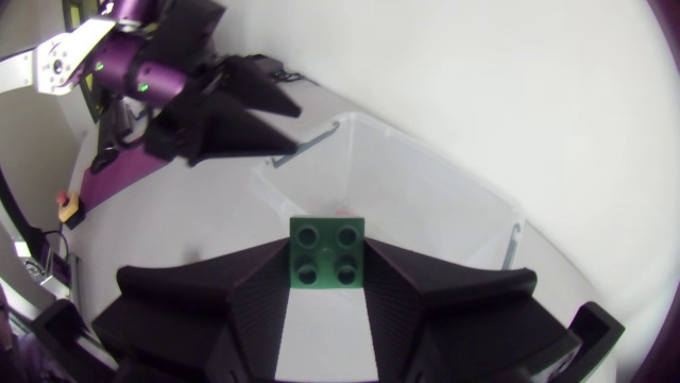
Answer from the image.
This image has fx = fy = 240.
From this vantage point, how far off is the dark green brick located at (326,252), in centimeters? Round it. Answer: 10 centimeters
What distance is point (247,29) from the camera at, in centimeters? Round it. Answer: 109 centimeters
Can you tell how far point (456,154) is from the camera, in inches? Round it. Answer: 21 inches
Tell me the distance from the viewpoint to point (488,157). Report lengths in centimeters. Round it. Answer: 47 centimeters
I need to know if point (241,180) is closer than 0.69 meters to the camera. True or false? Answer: True
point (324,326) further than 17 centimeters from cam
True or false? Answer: True
